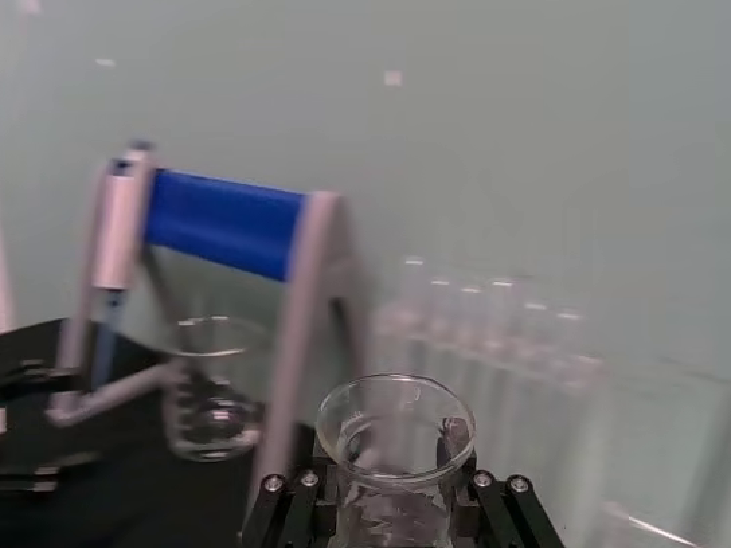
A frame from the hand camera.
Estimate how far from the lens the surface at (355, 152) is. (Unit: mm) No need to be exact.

468mm

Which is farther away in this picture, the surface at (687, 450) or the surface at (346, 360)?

the surface at (346, 360)

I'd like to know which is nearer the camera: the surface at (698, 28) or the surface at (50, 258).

the surface at (698, 28)

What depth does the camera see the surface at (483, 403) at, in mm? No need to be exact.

444mm

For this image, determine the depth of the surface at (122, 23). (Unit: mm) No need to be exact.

620mm

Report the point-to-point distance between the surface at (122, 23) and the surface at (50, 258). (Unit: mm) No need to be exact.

425mm

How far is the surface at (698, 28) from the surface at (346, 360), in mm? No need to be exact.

350mm

